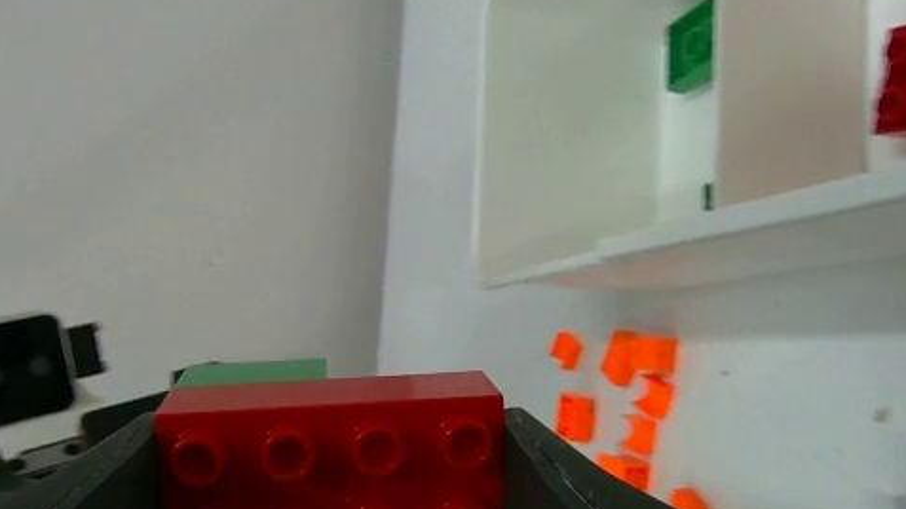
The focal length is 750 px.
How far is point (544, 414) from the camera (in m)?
0.44
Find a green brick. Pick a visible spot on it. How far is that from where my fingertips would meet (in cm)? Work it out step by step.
Where the fingertips would meet: at (338, 425), depth ≈ 14.9 cm
Green brick: at (692, 71), depth ≈ 31.9 cm
Forward = object depth − fingertip depth = 31.9 − 14.9 = 17.0 cm
Right of the fingertips ≈ 14.6 cm
Down from the fingertips ≈ -12.9 cm
Total distance = √(forward² + right² + down²) = √(17.0² + 14.6² + (-12.9)²) = 25.9 cm
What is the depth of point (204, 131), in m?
0.77
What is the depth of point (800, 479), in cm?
27.0
